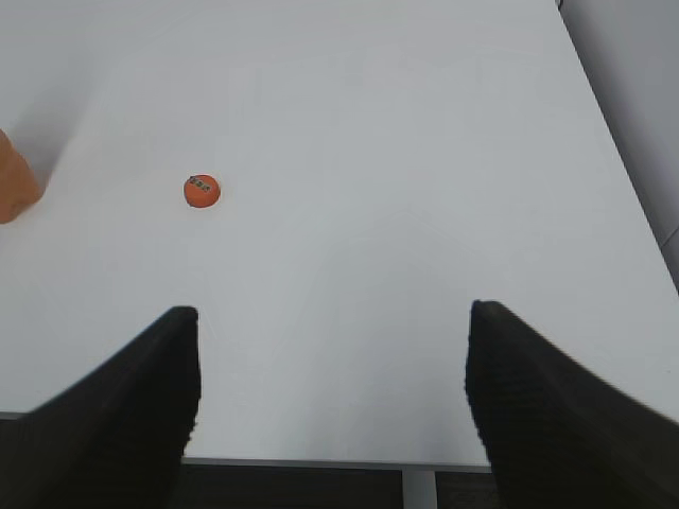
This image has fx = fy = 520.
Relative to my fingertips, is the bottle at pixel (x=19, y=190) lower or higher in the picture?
higher

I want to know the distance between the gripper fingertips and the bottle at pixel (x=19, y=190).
39.5 cm

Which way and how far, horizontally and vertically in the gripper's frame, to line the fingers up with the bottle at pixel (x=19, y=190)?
left 24.6 cm; down 6.7 cm

